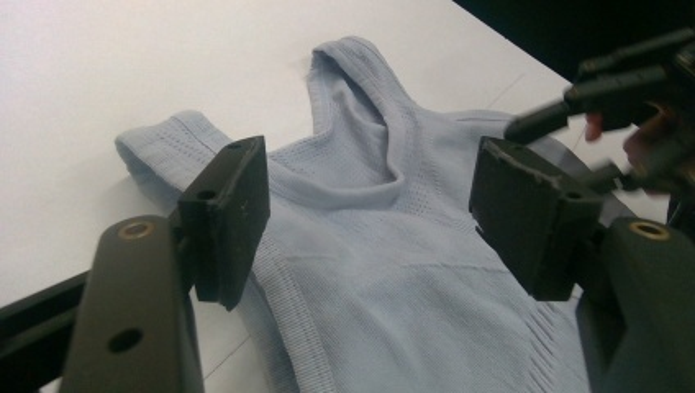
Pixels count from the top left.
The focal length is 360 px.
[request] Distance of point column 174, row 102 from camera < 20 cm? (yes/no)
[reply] no
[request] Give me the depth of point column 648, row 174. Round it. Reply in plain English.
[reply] The picture puts point column 648, row 174 at a depth of 18 cm.
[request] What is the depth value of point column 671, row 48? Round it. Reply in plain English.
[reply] Along the camera's viewing axis, point column 671, row 48 is 20 cm out.
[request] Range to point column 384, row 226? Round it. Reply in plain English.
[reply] The range from the camera to point column 384, row 226 is 23 cm.
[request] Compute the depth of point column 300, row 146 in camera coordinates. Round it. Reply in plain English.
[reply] The depth of point column 300, row 146 is 24 cm.
